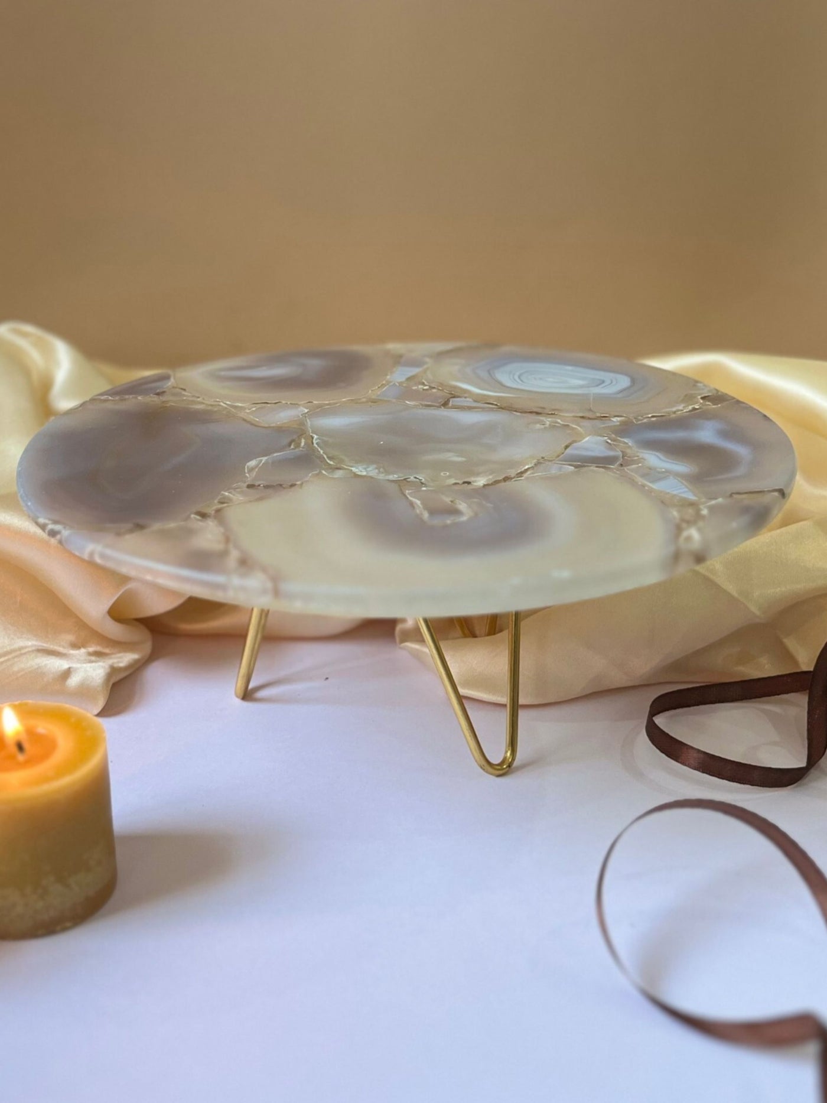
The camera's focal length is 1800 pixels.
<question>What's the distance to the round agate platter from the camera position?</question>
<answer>67.0 cm</answer>
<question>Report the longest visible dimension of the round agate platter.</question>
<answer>28.6 cm</answer>
